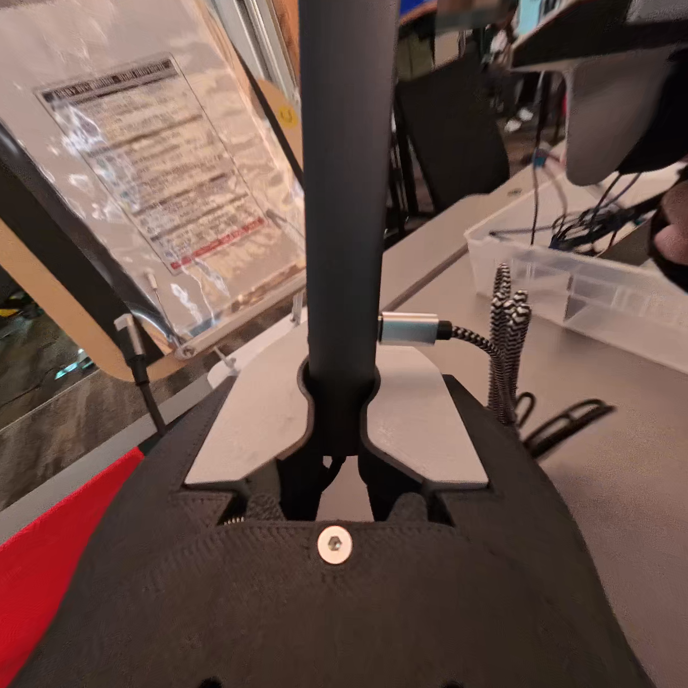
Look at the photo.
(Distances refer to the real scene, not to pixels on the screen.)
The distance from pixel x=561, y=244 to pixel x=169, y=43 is 555 mm.
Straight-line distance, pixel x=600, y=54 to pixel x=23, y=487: 2472 mm.
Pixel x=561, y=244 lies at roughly 448 mm from the camera.
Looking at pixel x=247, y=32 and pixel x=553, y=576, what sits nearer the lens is pixel x=553, y=576.
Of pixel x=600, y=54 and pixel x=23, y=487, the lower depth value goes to pixel x=600, y=54.
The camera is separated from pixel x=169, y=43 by 287 mm.
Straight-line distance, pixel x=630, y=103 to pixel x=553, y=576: 172 mm.
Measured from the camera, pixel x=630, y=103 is 117 mm away.
